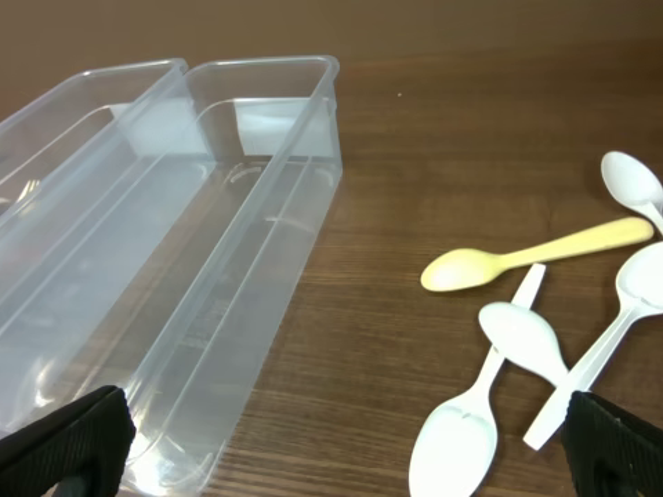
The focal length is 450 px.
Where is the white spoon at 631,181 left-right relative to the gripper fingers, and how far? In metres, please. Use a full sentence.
The lateral move that lines the hand up with the white spoon at 631,181 is 0.207 metres to the right.

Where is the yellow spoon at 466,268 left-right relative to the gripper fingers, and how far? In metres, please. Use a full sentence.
The lateral move that lines the hand up with the yellow spoon at 466,268 is 0.076 metres to the right.

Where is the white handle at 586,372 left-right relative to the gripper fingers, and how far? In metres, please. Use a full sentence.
The lateral move that lines the hand up with the white handle at 586,372 is 0.124 metres to the right.

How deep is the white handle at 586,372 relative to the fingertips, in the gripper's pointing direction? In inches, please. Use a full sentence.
The gripper's remaining advance to be level with the white handle at 586,372 is 4.5 inches.

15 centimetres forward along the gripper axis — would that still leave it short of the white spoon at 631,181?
Yep.

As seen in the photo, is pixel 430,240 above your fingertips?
Yep.

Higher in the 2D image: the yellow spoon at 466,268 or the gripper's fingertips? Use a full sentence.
In the 2D image, the yellow spoon at 466,268 appears higher than the gripper's fingertips.

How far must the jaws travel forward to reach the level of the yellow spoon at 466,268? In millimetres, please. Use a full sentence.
The along-axis distance from the fingertips to the yellow spoon at 466,268 works out to 186 millimetres.

